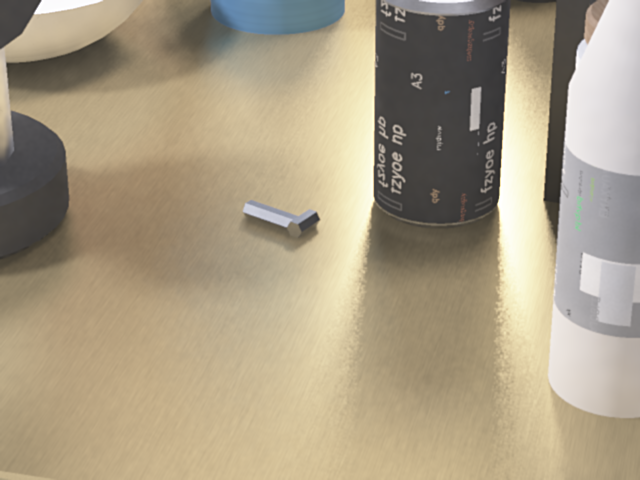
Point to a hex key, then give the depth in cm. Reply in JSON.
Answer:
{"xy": [282, 218], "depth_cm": 89.7}

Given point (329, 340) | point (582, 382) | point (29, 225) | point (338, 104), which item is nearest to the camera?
point (582, 382)

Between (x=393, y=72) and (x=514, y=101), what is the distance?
0.187m

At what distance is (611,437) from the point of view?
74.2 centimetres

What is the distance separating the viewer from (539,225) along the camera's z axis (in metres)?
0.905

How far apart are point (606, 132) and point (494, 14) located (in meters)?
0.171

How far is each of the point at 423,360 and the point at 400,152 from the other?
0.133m

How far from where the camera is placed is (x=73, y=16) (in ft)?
3.398

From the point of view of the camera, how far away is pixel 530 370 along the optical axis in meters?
0.787

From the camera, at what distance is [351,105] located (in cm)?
103.3

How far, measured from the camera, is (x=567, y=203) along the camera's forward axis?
28.70 inches

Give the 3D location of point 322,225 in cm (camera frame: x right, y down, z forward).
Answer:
(0.1, -0.7, 90.5)

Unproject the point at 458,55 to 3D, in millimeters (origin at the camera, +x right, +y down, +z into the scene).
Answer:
(66, -88, 852)

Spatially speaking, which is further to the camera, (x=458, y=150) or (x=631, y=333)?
(x=458, y=150)

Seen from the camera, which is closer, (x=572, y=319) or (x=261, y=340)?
(x=572, y=319)

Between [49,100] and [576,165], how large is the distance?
42.0 centimetres

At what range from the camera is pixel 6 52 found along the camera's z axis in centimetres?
105.0

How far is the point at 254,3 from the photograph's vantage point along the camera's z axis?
1.119 m
